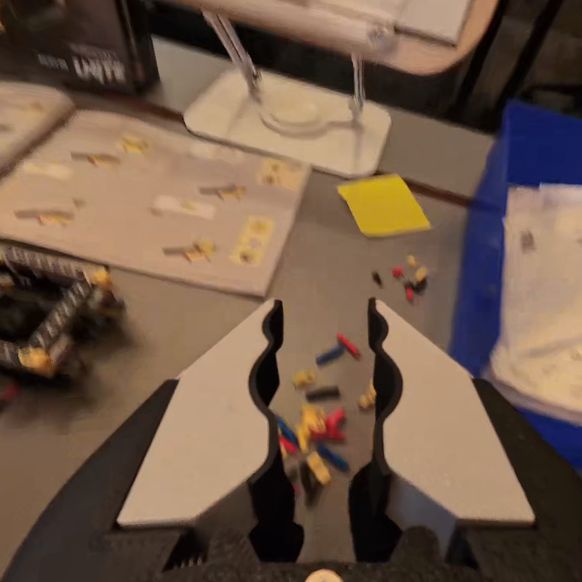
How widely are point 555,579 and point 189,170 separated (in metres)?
0.419

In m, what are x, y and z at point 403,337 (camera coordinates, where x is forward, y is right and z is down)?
(0.105, 0.034, 0.015)

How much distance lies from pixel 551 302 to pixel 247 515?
9.68 inches

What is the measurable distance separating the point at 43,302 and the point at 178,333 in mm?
86

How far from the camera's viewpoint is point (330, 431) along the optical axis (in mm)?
232

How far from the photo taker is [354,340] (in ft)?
0.938

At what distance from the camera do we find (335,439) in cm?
23.4

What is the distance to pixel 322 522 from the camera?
0.202 m

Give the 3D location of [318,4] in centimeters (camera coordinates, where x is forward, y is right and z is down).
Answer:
(32.3, 2.6, -22.0)

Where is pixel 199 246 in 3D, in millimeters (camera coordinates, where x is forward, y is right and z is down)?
(340, -76, -35)

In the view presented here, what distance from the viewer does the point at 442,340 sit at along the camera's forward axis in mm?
289

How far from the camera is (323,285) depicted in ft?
1.057

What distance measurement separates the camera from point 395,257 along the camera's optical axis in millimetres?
349

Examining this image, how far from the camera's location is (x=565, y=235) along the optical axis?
8.82 inches

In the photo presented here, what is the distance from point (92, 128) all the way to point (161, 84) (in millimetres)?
131

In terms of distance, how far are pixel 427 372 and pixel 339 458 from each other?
0.517ft

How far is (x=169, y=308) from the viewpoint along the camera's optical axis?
0.299 metres
